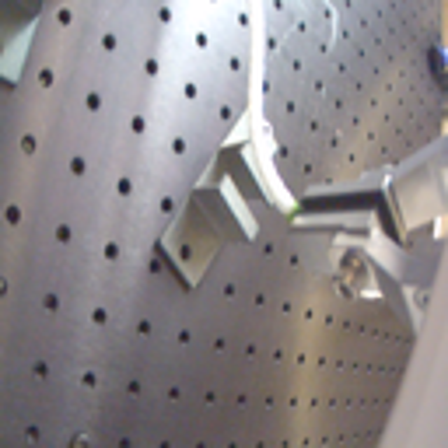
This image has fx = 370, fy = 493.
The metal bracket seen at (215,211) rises 3 cm from the tabletop.
